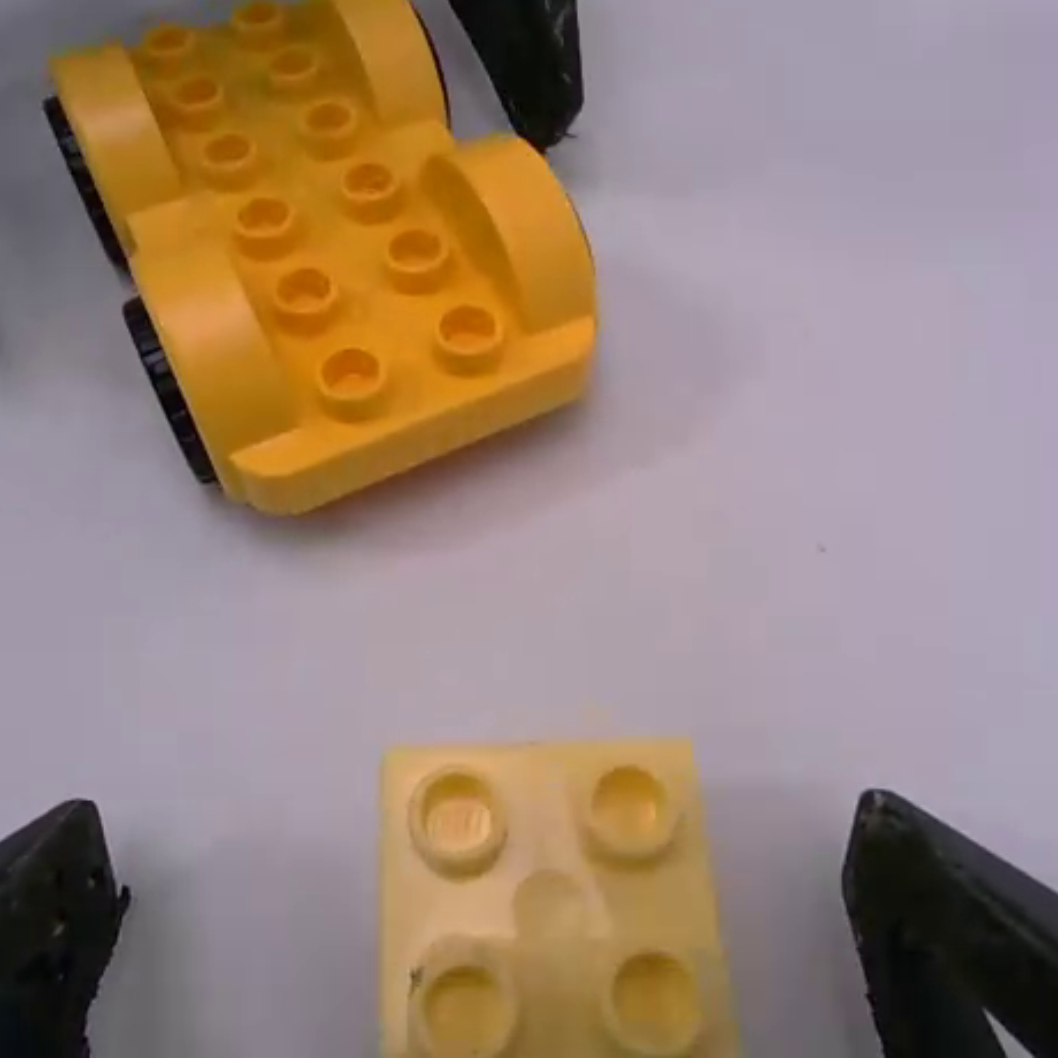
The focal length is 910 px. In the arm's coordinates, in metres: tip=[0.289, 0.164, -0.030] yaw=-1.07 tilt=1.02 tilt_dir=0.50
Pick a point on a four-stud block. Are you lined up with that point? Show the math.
Four-stud block: pixel (560, 923)
Spot straight below the gripper: (480, 847)
Error right in the picture ≈ 0.008 m
Error up in the picture ≈ -0.009 m
Picture right, in the arm's axes = (cos(yaw), sin(yaw)) = (cos(-1.07), sin(-1.07)) = (0.480, -0.877)
Picture up, in the arm's axes = (-sin(yaw), cos(yaw)) = (0.877, 0.480)
Move = error right * picture right + error up * picture up = 0.008 * (0.480, -0.877) + (-0.009) * (0.877, 0.480) = (-0.004, -0.011) m
New position = tip + move = (0.289, 0.164) + (-0.004, -0.011) = (0.285, 0.153) m
Length of the move = sqrt((-0.004)^2 + (-0.011)^2) = 0.012 m
Lined up (within 0.02 m)? 0.012 < 0.02, so yes
